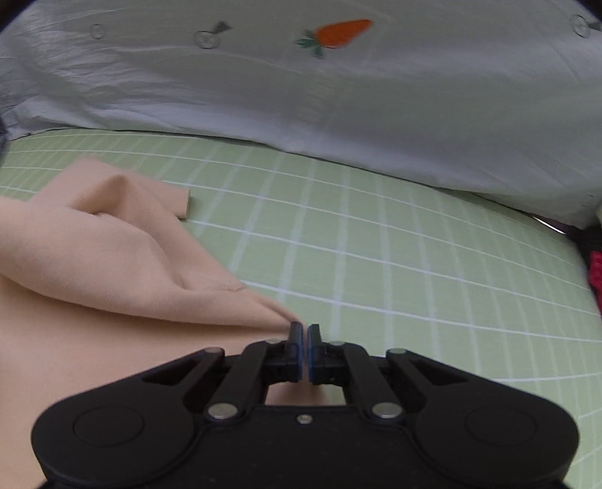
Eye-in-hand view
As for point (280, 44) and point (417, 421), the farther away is point (280, 44).
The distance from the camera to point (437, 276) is 0.21 m.
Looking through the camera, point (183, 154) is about 0.26 m away.
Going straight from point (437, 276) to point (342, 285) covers 0.09 m.
